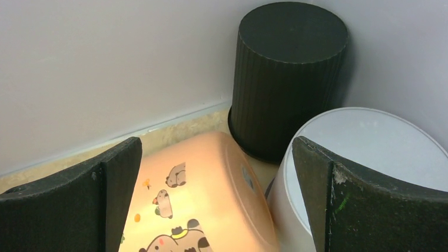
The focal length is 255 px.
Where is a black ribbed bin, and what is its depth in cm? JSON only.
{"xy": [288, 69], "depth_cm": 39.1}
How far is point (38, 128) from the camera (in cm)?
59.2
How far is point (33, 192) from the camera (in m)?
0.068
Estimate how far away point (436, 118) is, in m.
0.328
